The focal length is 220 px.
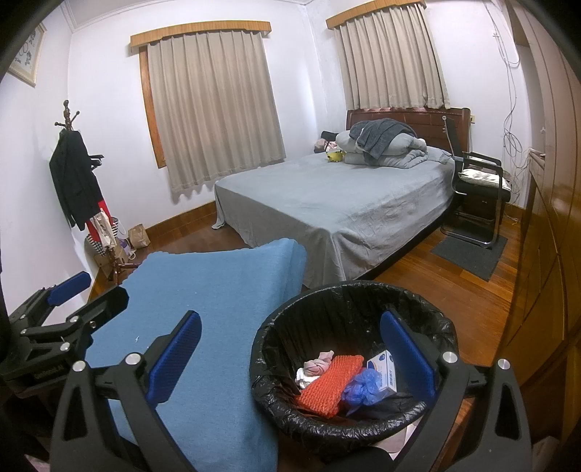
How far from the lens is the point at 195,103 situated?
6.612 ft

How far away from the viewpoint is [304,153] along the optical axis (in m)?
3.187

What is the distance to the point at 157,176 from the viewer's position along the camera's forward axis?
2.170m

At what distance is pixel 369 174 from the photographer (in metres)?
1.481

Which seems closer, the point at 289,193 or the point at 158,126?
the point at 289,193

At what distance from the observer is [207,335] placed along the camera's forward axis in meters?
0.415

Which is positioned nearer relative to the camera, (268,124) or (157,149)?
(157,149)

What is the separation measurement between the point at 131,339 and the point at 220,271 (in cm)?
32.3

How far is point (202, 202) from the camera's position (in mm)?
2593

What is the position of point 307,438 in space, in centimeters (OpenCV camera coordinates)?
(2.1, 24.4, 20.7)

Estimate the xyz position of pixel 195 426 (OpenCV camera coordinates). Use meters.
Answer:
(-0.149, 0.277, 0.240)

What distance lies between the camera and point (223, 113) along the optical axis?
2256 mm

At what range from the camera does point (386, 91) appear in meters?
2.055

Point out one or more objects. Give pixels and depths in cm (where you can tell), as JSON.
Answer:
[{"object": "blue-covered table", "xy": [218, 291], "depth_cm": 54.1}, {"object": "black chair", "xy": [479, 189]}, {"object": "wooden wardrobe", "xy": [552, 218]}, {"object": "pinkish wad", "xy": [320, 363], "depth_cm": 42.8}, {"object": "black liner", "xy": [363, 301], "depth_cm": 45.6}, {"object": "small white box", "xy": [383, 369], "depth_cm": 36.1}]

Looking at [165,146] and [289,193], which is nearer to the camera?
[289,193]

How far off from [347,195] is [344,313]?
2.546ft

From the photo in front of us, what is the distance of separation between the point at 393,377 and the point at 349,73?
3.336m

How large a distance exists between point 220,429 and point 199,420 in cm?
4.0
